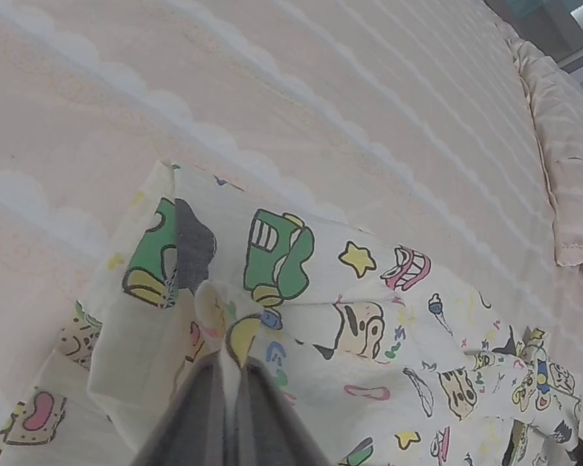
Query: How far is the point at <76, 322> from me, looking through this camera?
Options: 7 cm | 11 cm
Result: 11 cm
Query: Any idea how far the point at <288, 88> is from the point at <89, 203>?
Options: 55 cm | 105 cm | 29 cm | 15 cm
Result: 15 cm
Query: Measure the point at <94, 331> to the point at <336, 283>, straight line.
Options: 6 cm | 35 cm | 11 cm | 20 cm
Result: 11 cm
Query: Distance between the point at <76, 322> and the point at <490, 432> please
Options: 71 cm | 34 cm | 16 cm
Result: 34 cm
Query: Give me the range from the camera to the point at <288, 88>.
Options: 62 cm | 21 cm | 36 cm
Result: 21 cm
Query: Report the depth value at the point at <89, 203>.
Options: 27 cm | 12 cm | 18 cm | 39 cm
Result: 12 cm
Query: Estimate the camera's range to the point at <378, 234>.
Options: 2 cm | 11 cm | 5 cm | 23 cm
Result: 23 cm
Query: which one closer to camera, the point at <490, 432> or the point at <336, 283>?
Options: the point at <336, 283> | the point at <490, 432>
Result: the point at <336, 283>
